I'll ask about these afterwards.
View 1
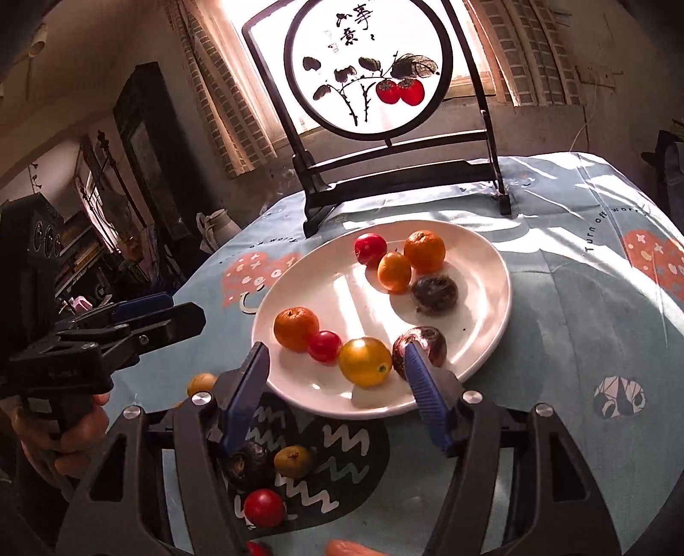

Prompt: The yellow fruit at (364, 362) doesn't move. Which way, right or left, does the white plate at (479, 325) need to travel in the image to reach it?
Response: Left.

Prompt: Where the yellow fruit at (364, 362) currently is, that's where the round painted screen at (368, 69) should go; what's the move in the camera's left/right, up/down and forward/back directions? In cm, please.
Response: Left: 2.8 cm, then down: 38.6 cm, then back: 14.1 cm.

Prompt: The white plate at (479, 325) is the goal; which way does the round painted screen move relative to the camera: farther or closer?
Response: Closer.

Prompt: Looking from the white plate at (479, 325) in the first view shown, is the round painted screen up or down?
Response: Up.

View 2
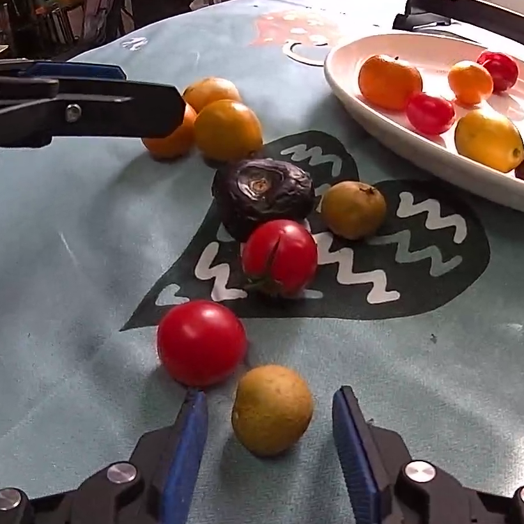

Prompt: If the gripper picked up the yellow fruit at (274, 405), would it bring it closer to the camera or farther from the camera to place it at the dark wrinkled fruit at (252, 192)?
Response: Farther.

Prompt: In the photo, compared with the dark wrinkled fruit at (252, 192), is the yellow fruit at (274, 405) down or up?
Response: Down.

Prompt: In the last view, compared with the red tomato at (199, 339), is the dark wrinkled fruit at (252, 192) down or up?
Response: Up.

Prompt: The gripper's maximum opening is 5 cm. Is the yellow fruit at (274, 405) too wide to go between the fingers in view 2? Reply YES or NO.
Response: NO.

